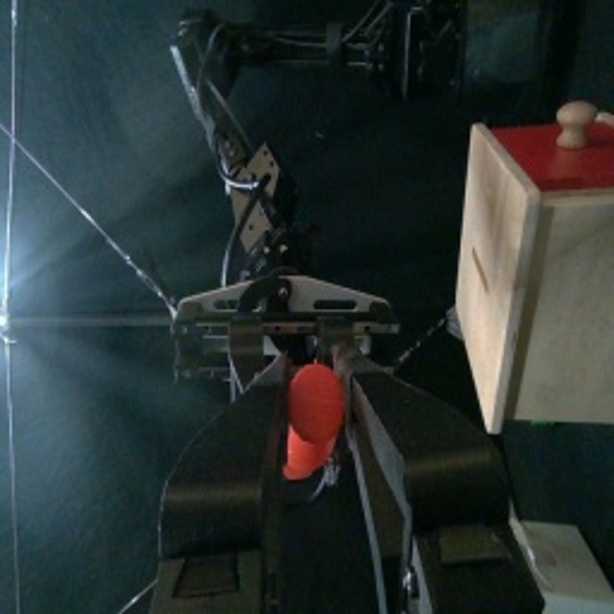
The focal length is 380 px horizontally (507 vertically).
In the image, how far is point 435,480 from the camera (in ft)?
0.234

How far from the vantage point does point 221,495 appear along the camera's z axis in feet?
0.231

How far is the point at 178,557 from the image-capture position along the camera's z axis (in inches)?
2.71

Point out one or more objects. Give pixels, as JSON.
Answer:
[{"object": "ketchup", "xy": [315, 423]}]

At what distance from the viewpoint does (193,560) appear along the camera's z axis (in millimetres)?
69

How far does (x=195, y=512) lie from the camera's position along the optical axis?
6.9 cm

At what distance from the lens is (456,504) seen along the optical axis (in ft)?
0.232
